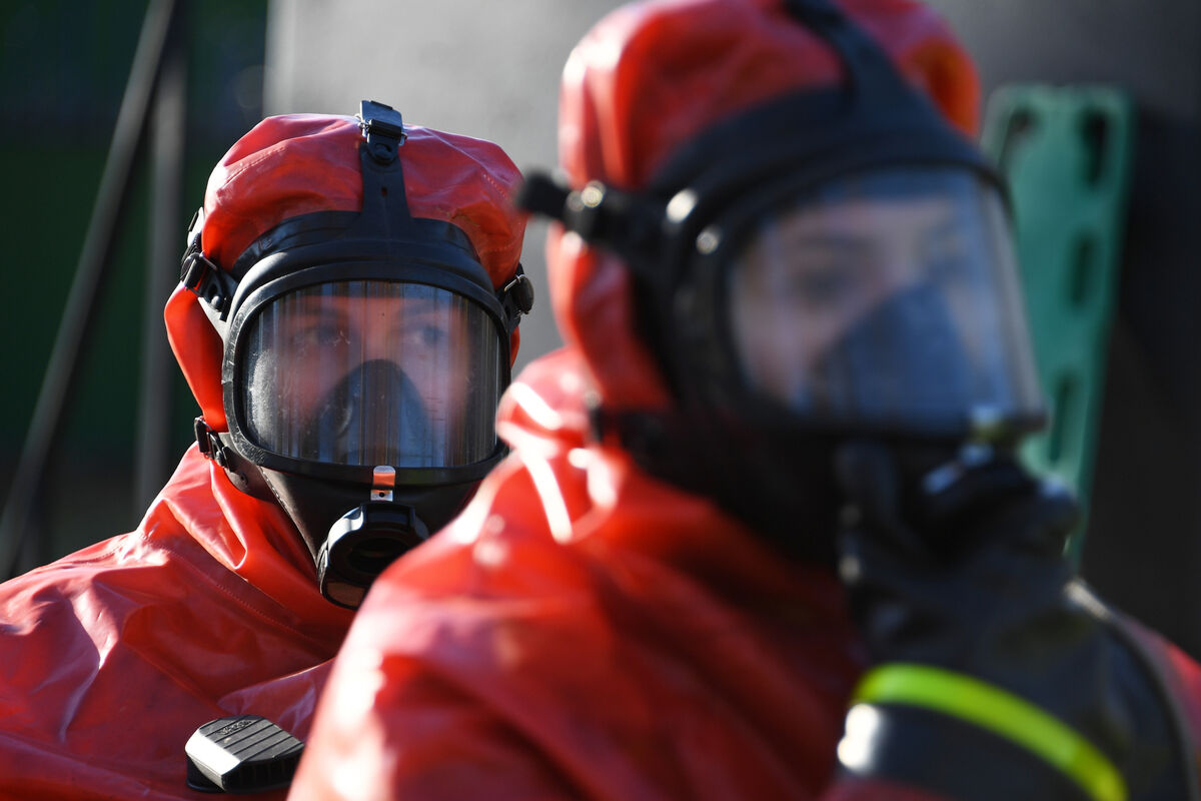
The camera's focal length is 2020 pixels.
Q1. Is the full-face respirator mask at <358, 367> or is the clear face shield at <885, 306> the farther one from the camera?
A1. the full-face respirator mask

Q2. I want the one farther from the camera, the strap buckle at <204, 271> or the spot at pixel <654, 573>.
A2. the strap buckle at <204, 271>

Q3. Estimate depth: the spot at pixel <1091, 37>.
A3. 5.3 ft

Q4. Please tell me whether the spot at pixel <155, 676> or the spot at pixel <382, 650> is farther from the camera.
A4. the spot at pixel <155, 676>

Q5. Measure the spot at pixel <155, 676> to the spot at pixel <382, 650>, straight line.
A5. 1.3 ft

